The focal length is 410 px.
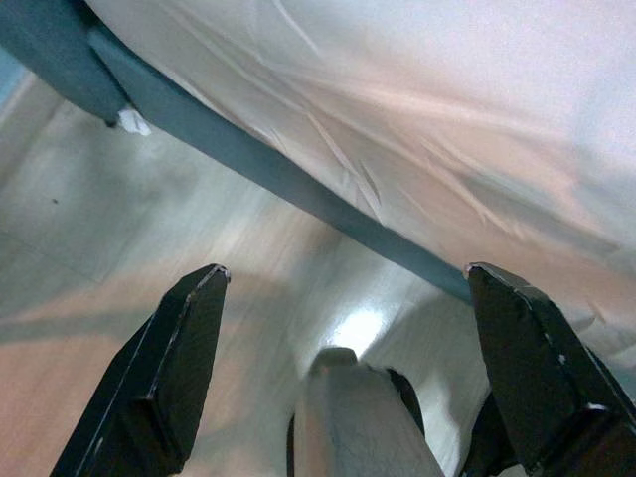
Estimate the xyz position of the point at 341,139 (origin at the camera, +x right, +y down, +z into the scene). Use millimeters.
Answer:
(13, -58, 241)

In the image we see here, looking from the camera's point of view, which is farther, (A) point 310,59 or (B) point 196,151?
(B) point 196,151

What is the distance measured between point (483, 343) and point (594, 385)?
33 mm

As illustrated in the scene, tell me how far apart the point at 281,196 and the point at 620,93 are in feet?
1.492

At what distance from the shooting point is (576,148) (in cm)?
16.3

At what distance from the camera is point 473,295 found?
110mm

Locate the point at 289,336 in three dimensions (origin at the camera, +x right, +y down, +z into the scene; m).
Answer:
(-0.043, 0.142, 0.582)

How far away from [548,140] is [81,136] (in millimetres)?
605

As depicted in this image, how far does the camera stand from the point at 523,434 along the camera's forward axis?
0.264ft

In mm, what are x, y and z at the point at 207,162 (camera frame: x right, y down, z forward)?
(-165, -109, 594)

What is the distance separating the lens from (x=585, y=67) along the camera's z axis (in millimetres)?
157

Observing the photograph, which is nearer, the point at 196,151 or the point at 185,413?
the point at 185,413

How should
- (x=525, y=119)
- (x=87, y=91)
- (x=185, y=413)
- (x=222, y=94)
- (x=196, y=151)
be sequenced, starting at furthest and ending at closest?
(x=196, y=151) > (x=87, y=91) > (x=222, y=94) > (x=525, y=119) > (x=185, y=413)

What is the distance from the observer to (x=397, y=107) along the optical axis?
18.6 cm

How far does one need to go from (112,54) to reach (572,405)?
0.416 m

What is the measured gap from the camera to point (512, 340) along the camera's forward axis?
0.087m

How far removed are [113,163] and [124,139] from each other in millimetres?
38

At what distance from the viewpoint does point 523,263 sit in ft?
0.816

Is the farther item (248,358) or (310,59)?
(248,358)

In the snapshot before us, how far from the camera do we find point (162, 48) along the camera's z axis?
281mm

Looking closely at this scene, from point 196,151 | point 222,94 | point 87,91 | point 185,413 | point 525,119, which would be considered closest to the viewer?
point 185,413

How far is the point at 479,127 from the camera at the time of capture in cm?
17.4

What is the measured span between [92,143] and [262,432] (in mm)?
474
